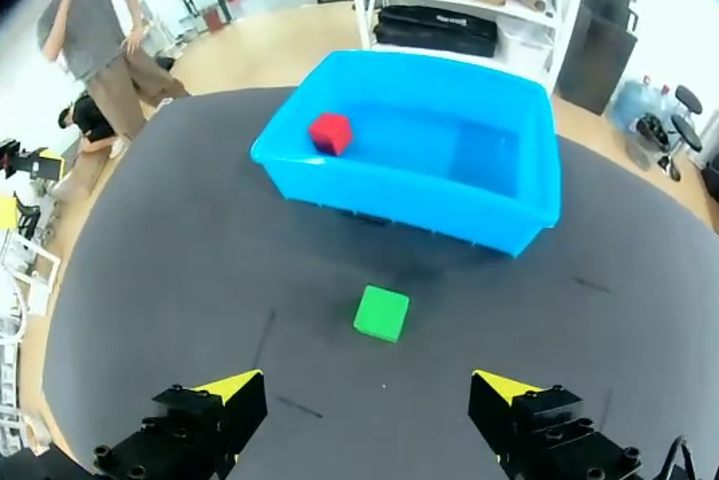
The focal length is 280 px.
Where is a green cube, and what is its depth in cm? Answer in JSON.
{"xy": [382, 313], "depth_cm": 18.6}
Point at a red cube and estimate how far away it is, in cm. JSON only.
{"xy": [331, 133], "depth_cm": 23.7}
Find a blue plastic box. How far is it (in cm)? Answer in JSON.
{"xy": [453, 152], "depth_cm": 25.4}
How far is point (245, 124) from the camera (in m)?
0.305
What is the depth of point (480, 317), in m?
0.205
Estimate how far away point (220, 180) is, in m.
0.274
